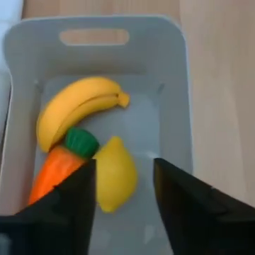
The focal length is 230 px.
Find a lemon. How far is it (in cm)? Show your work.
Location: (115, 173)
Opposite edges: (113, 137), (118, 207)
Apparent span = sqrt((118 - 113)^2 + (207 - 137)^2) = 70 px
Physical span ≈ 5.7 cm
Depth = focal length * physical span / apparent span = 230 * 5.7 / 70 = 18.7 cm
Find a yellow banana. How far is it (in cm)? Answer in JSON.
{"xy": [76, 106], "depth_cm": 20.3}
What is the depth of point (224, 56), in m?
0.241
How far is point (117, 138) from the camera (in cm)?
19.4
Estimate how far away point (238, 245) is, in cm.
4.8
